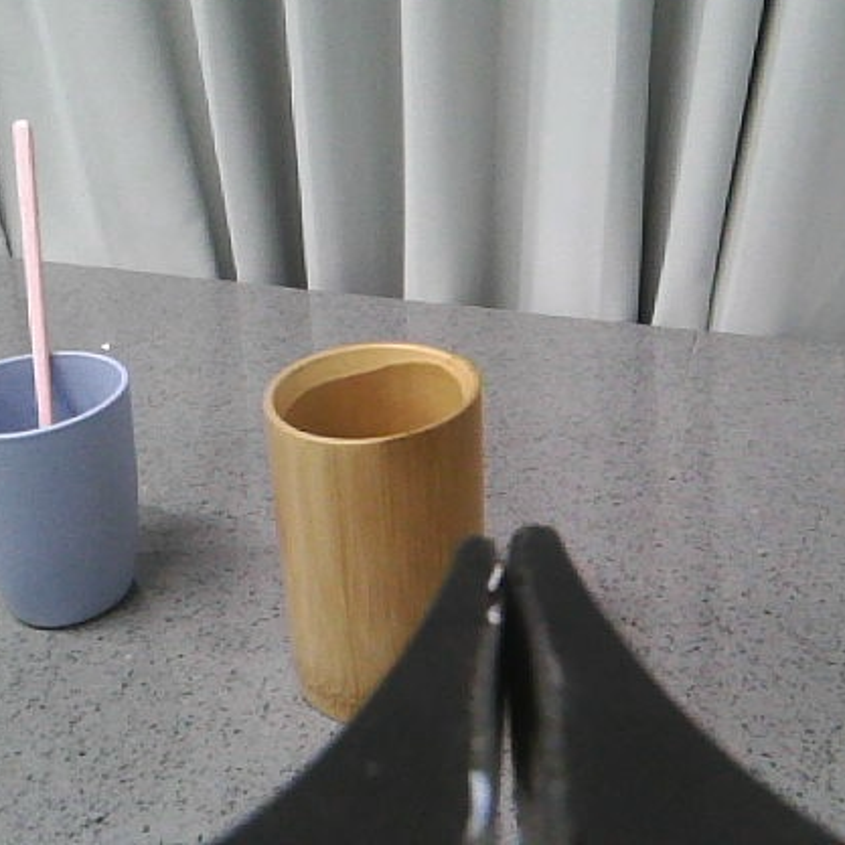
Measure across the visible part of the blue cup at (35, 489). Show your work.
True size ≈ 12.0 cm
Edges: (22, 355), (49, 627)
Size in the image = √((49 − 22)² + (627 − 355)²) = 273 px
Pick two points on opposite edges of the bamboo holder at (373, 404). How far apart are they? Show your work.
True size ≈ 7.4 cm
Edges: (281, 540), (480, 516)
Size in the image = √((480 − 281)² + (540 − 516)²) = 200 px
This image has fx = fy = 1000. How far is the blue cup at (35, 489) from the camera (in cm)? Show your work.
Depth = focal length × true size ÷ size in the image = 1000 × 12.0 ÷ 273 = 44.0 cm
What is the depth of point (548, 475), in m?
0.556
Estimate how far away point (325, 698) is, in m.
0.391
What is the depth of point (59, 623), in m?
0.439
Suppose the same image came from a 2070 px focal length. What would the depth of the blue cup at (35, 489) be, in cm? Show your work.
Depth = focal length × true size ÷ size in the image = 2070 × 12.0 ÷ 273 = 91.0 cm
